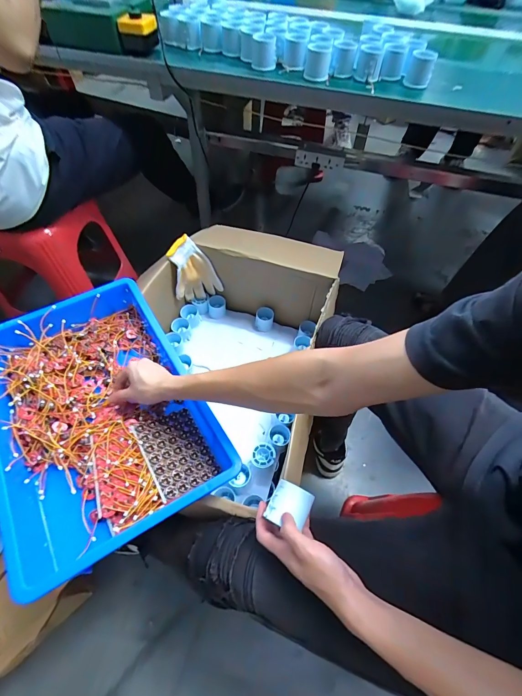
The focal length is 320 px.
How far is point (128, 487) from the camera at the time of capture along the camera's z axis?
46.7 centimetres

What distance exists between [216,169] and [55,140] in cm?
63.9

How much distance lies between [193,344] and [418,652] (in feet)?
2.476

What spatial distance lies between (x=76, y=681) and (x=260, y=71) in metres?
1.397

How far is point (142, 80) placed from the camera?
0.785 meters

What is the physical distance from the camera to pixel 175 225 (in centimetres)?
123.5

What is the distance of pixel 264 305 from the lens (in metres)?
0.927

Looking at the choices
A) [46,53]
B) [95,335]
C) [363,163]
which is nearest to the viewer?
[95,335]

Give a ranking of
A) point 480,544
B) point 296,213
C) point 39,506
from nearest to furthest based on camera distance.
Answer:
point 480,544 → point 39,506 → point 296,213

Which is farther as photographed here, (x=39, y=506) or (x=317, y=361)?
(x=39, y=506)

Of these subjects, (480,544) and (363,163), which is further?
(363,163)

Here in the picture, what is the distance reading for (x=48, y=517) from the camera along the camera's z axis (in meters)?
0.461

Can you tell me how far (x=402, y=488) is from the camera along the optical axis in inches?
36.70

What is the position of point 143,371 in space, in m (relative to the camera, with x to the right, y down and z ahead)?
(-0.185, 0.038, 0.502)

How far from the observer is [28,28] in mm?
592

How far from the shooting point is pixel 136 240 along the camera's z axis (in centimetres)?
118.3

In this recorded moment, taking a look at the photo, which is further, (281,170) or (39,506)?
(281,170)

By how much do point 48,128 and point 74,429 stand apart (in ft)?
2.285

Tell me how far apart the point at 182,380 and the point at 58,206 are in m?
0.666

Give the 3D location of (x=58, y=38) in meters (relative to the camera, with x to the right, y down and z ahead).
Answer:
(-0.473, -0.722, 0.741)

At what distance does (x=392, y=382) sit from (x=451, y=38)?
1.365 meters

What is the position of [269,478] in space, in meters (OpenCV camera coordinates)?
(0.019, 0.293, 0.711)

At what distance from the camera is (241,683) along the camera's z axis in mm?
680
